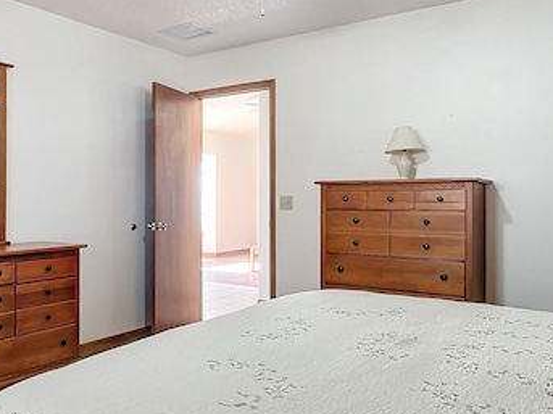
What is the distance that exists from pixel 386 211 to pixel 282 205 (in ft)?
3.63

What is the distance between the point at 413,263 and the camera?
3.44 metres

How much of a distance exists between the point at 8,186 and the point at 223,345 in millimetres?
2486

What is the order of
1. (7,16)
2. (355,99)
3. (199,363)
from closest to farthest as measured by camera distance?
(199,363), (7,16), (355,99)

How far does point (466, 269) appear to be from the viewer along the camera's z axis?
130 inches

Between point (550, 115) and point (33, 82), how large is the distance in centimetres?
335

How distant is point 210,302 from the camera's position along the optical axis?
6.15 metres

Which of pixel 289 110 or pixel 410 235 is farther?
pixel 289 110

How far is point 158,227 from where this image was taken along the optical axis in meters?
4.26

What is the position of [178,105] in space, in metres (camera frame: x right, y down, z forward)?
(-0.86, -0.88, 4.50)

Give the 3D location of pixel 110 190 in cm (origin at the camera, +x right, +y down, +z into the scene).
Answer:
(-134, -13, 412)

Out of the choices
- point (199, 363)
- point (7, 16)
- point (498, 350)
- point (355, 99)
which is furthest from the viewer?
point (355, 99)

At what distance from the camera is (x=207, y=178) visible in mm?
10178

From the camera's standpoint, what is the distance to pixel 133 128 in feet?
14.2

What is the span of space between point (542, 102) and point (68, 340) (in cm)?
328

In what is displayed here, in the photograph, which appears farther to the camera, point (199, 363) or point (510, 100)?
point (510, 100)

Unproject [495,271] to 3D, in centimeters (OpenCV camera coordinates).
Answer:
(138, 41, 375)

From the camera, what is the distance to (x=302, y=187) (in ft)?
14.3

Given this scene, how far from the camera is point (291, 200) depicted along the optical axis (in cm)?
439

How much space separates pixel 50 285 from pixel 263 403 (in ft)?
7.72

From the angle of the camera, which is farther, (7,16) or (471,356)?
(7,16)

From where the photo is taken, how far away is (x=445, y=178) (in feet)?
11.9

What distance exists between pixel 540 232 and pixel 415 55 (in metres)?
1.42
